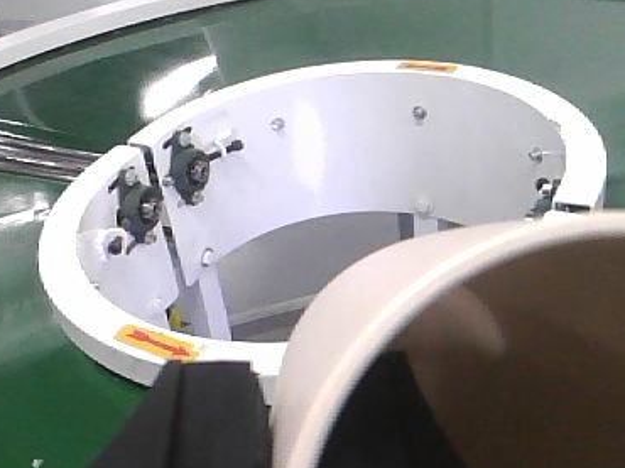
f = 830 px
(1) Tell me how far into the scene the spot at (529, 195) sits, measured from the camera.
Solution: Approx. 101.2cm
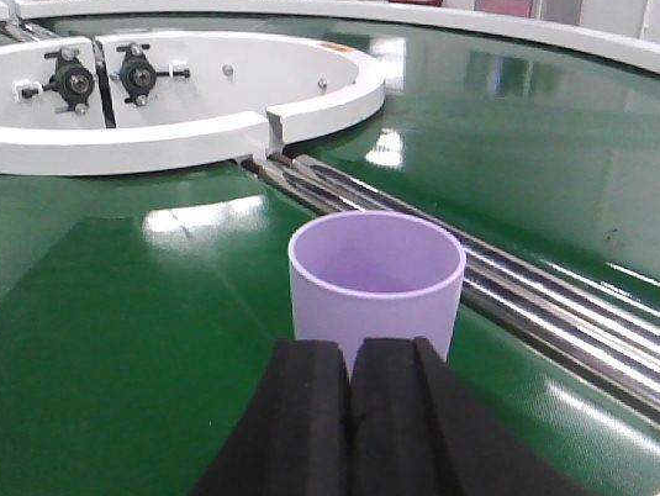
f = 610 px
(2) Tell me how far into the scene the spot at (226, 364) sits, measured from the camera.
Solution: Approx. 35.5cm
